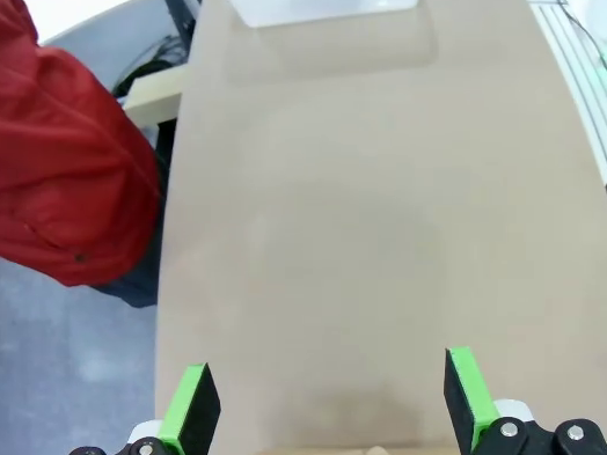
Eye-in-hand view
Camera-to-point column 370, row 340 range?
45.3 cm
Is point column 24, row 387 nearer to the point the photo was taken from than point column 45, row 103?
no
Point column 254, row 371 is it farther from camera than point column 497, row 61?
no
